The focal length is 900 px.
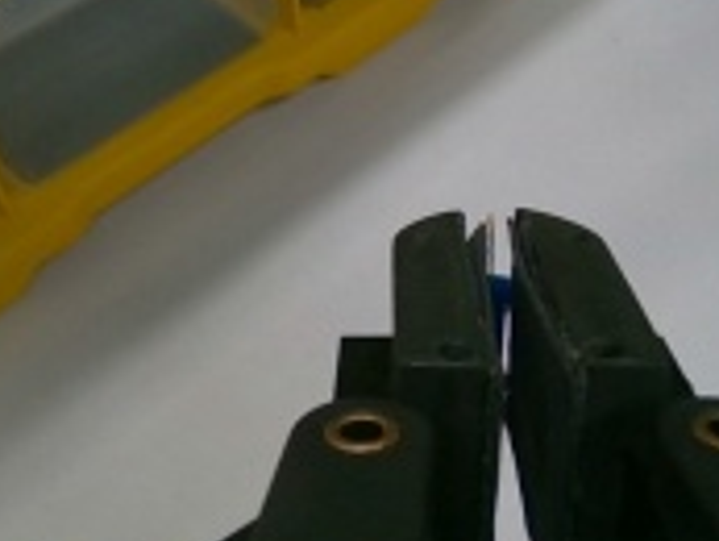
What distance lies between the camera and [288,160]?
0.324 m

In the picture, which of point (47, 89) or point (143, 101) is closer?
point (47, 89)

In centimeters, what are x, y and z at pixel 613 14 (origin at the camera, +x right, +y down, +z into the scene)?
(10.6, -10.7, 36.8)

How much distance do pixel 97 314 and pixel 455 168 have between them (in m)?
0.131

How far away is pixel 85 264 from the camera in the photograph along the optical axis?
0.980 ft

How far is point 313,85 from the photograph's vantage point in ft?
1.132

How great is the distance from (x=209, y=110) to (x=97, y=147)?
1.57 inches

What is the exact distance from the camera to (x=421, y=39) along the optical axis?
0.359m

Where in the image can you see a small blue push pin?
[500, 293]

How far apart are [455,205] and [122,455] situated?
136 millimetres

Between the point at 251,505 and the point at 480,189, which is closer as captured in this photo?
the point at 251,505

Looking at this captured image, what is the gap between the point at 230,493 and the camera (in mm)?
254

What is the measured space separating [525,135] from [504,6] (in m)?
0.073

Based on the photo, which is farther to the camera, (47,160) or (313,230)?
(313,230)

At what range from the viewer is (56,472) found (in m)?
0.259

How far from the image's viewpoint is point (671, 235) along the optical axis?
303 mm

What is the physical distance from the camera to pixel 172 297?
0.291m

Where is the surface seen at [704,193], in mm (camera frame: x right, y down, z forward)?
(122, -27, 313)
